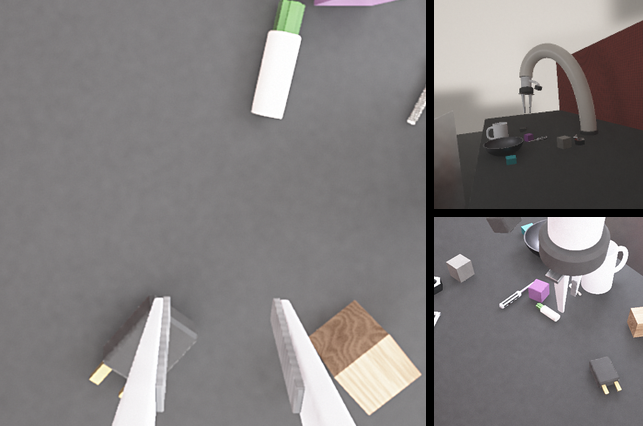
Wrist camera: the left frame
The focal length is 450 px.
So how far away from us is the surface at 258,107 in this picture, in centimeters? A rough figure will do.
23
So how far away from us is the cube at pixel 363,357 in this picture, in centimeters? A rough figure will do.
26
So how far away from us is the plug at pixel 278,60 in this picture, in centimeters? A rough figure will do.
23
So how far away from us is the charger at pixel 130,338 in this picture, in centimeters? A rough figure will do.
26
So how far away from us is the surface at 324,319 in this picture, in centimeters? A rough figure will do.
30
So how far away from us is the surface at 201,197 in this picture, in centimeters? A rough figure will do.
26
